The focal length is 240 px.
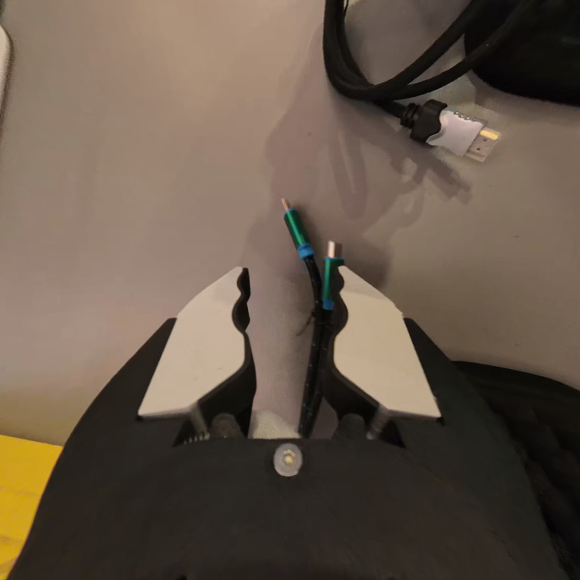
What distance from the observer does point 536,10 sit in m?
0.142

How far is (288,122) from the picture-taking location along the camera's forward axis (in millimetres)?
186

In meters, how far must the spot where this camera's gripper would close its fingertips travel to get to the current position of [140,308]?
0.138

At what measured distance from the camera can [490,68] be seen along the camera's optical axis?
6.13 inches

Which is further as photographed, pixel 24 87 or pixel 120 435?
pixel 24 87

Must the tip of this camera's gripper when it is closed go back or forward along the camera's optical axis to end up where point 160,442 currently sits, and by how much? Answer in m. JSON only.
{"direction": "back", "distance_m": 0.087}

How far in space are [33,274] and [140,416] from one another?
257mm

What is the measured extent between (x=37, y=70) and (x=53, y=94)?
0.033 meters

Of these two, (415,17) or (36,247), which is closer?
(415,17)

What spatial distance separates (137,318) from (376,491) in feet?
0.692

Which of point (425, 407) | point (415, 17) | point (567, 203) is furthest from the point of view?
point (415, 17)

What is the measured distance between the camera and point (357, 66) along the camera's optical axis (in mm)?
170

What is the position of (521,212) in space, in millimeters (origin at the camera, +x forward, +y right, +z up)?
(155, 148, 49)

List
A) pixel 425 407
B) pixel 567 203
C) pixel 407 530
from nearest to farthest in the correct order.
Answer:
1. pixel 407 530
2. pixel 425 407
3. pixel 567 203

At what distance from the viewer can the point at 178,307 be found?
0.638ft

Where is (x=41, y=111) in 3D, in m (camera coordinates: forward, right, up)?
(0.227, -0.231, 0.167)

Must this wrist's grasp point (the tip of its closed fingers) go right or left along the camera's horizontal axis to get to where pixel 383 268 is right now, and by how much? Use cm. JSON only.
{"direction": "right", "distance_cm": 6.5}

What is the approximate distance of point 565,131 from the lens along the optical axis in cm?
15.3

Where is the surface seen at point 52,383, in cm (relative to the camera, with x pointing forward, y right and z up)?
(21.2, -20.7, -8.1)

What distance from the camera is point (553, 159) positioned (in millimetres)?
154

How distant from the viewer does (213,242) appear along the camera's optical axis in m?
0.192

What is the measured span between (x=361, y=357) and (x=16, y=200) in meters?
0.334

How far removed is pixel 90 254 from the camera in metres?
0.211

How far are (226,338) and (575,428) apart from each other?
0.190 m

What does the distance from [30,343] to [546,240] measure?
40.6cm

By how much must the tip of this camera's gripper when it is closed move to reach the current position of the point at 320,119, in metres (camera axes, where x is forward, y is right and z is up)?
(0.039, 0.022, 0.117)
